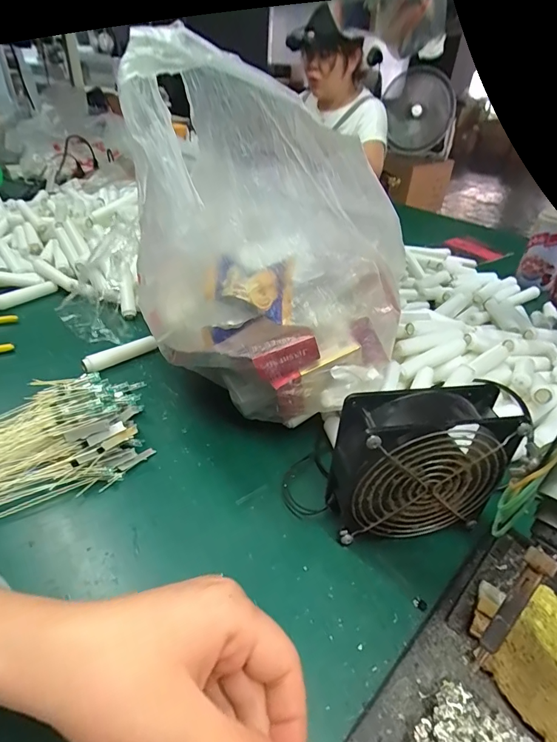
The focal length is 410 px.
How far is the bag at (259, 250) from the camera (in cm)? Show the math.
Edge pixels: (213, 45), (254, 420)
True span: about 30.7 cm
Span in the image = sqrt((254 - 213)^2 + (420 - 45)^2) = 377 px
Distance = focal length * true span / span in the image = 410 * 30.7 / 377 = 33.4 cm
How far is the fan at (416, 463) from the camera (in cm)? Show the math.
Edge pixels: (336, 433), (528, 433)
True span: about 14.2 cm
Span in the image = 528 - 336 = 192 px
Distance = focal length * true span / span in the image = 410 * 14.2 / 192 = 30.3 cm
